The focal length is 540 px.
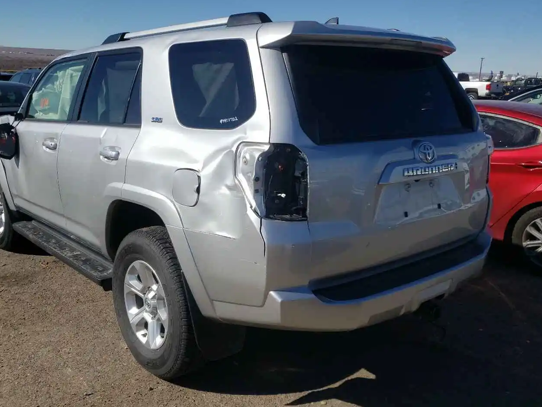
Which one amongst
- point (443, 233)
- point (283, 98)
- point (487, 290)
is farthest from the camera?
point (487, 290)

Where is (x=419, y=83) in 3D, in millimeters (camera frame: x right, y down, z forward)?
(881, -714, 3219)

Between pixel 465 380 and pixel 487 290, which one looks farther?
pixel 487 290

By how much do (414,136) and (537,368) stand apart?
1.73 metres

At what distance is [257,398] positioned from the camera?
10.2ft

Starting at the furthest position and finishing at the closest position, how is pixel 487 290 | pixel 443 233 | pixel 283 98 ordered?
pixel 487 290, pixel 443 233, pixel 283 98

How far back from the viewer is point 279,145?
2.48 m

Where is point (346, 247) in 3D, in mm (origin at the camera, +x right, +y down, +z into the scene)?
(365, 211, 2623)

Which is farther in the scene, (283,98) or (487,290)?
(487,290)

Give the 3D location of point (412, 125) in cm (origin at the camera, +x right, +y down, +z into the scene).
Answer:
(79, -44, 305)

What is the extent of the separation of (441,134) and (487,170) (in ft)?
1.78

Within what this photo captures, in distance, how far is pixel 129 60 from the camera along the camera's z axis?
3.58m

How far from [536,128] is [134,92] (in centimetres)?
371

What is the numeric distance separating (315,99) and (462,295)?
2.70 meters

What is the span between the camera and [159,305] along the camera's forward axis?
10.4 ft

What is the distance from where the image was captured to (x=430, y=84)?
130 inches

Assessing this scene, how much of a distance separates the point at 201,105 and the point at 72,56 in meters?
2.01

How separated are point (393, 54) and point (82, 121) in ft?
7.57

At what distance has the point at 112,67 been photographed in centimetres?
378

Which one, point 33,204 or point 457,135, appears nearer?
point 457,135

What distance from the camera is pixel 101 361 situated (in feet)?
11.4

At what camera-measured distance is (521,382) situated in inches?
130

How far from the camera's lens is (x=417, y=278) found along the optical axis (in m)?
2.90
